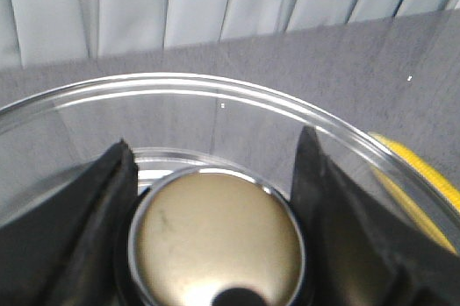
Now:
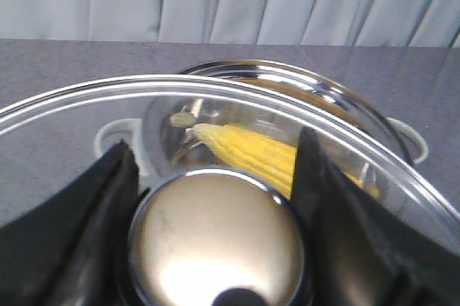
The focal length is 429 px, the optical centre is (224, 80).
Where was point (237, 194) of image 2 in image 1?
moved
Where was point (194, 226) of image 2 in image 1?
moved
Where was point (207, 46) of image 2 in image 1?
[96, 61]
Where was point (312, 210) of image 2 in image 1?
on the gripper
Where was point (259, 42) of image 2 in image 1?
[167, 45]
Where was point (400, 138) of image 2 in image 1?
hidden
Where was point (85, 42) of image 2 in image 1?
out of view
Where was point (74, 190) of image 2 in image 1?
on the gripper
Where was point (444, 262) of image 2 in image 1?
on the gripper
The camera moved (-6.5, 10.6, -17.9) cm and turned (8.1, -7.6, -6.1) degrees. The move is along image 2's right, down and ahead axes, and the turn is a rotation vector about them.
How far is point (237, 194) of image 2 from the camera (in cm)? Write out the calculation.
Same point in image 1: it moved, so can't triangulate
Depth ≈ 10.4 cm
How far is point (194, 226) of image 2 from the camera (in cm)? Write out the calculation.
Same point in image 1: it moved, so can't triangulate
Depth ≈ 9.6 cm
